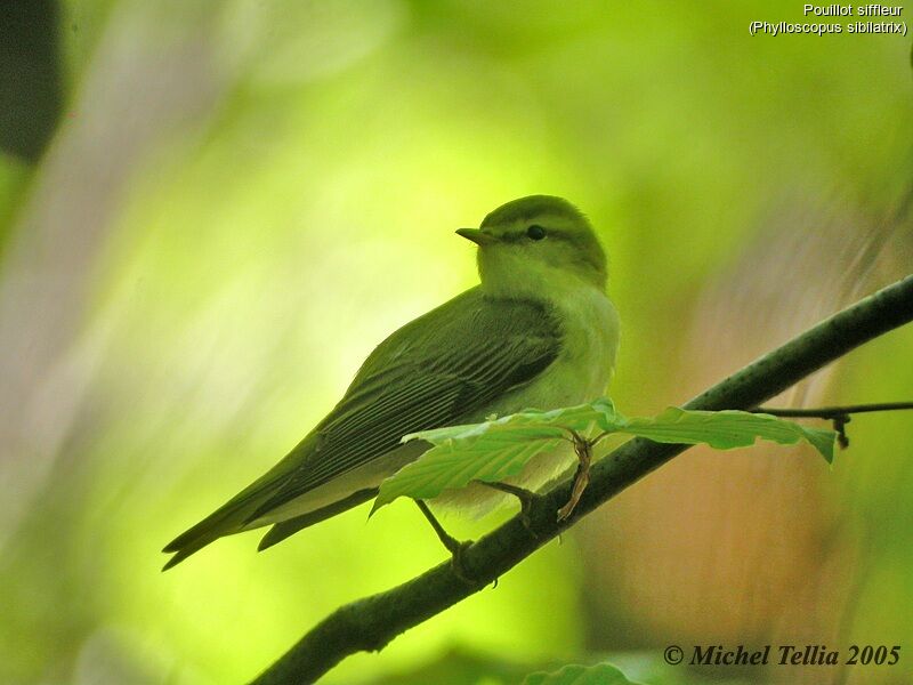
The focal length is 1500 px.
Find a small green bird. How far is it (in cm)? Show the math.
Pixel: (452, 373)
Edges: (168, 565), (603, 254)
Size in the image = √((603 - 168)² + (565 - 254)²) = 535 px
Real size ≈ 10.0 cm
Distance = focal length · real size / size in the image = 1500 · 10.0 / 535 = 28.0 cm
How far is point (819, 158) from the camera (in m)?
0.297
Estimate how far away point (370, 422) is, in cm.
27.2
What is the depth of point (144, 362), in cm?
30.5
